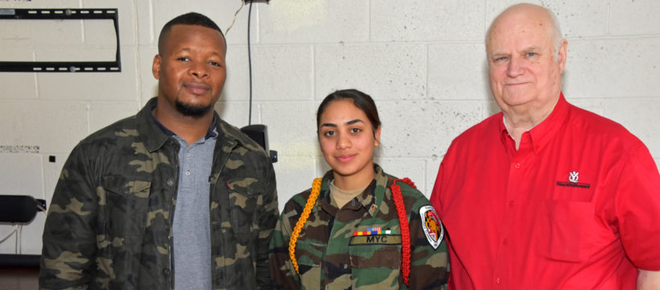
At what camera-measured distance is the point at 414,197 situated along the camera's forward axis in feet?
4.84

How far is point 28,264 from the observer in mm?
2320

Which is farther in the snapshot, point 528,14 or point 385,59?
point 385,59

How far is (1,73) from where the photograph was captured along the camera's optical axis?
238 centimetres

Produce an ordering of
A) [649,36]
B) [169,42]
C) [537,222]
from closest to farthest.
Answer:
[537,222] < [169,42] < [649,36]

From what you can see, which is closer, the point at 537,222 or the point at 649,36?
the point at 537,222

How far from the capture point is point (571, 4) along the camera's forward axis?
6.81ft

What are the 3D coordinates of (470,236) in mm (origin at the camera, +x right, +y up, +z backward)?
(440, -286, -1414)

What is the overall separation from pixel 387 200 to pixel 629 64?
1.43 m

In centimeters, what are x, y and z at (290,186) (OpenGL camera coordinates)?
(-20, -21, -233)

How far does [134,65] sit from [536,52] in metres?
1.90

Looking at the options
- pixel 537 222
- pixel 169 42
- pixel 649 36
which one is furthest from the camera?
pixel 649 36

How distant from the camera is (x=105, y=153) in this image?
1435 mm

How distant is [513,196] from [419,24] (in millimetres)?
1106

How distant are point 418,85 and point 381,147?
1.14 feet

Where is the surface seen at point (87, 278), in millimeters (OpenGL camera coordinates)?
(-766, -421, -1426)

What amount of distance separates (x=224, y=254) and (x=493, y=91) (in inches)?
39.6

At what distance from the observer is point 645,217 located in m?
1.14

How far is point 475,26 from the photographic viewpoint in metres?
2.14

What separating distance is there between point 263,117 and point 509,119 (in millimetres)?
1261

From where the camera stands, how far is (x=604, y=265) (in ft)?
4.01

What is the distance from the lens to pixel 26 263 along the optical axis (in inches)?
91.4

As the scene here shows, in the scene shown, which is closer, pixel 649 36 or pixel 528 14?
pixel 528 14
